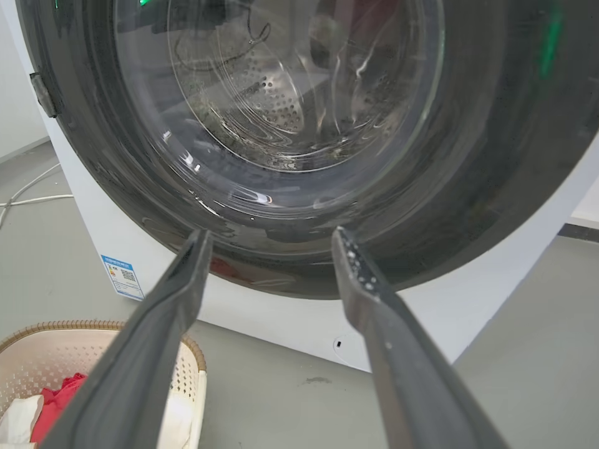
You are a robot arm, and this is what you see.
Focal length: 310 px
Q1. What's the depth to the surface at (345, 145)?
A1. 0.334 m

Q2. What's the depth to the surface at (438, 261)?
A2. 0.285 m

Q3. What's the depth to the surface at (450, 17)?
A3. 0.211 m

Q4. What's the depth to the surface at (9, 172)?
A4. 0.980 m

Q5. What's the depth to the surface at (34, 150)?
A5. 1.103 m

